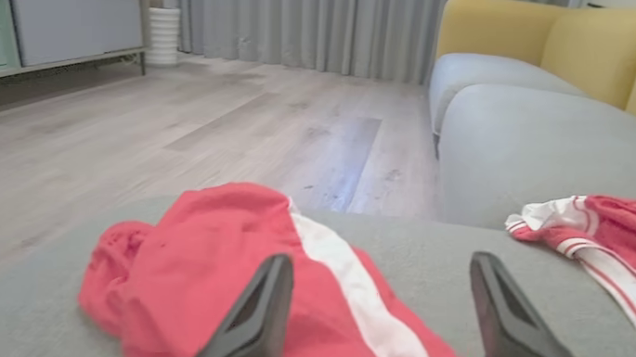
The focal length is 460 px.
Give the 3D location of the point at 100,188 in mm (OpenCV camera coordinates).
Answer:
(-611, 34, 1377)

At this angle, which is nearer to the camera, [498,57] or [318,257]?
[318,257]

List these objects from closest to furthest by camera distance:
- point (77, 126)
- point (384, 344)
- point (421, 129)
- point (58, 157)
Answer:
point (384, 344) < point (58, 157) < point (77, 126) < point (421, 129)

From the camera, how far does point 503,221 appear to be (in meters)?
0.620

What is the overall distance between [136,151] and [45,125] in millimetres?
464

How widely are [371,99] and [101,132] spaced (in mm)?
1562

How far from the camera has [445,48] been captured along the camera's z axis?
2.774 metres

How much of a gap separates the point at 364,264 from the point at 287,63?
365.1 cm

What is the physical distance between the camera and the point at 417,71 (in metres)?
3.611

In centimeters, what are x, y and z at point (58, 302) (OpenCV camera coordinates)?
(-16.2, 7.9, 29.7)

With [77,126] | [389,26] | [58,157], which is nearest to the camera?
[58,157]

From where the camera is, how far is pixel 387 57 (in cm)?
363.5

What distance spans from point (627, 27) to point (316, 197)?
1.296 m

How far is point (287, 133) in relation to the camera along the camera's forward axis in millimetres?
2022

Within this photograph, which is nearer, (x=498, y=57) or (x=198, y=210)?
(x=198, y=210)

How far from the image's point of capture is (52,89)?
7.956 feet

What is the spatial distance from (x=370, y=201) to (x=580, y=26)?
4.786ft

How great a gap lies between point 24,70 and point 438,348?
227.2 centimetres

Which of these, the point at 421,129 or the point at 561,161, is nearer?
the point at 561,161

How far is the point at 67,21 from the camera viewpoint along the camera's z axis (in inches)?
88.74

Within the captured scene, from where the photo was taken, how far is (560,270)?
0.352m

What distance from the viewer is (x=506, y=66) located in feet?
6.890

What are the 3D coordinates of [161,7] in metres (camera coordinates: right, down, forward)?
(-1.009, -1.107, 3.247)
